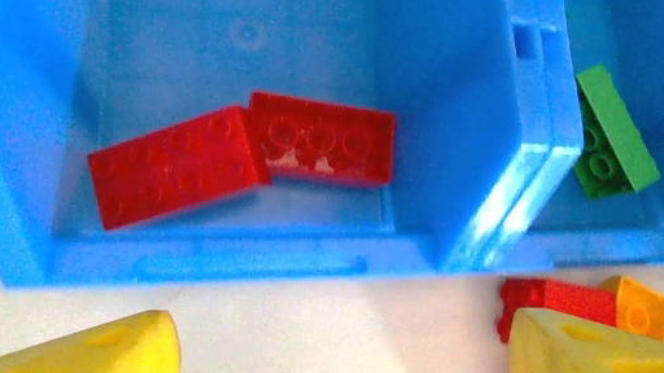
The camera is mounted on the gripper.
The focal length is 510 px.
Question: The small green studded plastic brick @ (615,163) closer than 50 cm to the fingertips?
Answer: yes

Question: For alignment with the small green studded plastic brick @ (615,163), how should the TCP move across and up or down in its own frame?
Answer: right by 13.5 cm and down by 4.3 cm

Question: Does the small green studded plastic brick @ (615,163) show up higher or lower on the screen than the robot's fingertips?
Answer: higher

